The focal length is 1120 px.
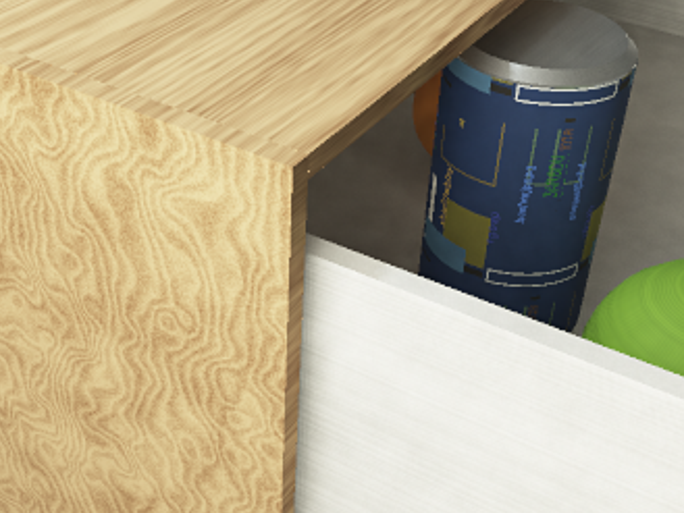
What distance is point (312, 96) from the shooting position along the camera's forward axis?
0.307m

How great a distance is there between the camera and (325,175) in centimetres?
53.9

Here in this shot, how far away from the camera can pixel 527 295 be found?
0.417 m

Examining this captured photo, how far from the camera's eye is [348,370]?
32.2 centimetres

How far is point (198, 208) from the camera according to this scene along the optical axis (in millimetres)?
300
